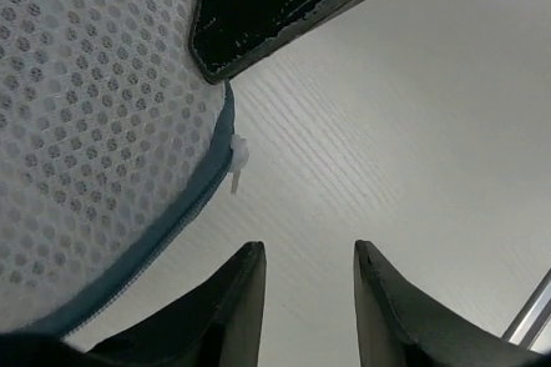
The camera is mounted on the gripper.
(1) Distance of the bag at <66, 137> from the gripper fingertips? Answer in millimeters.
Solution: 74
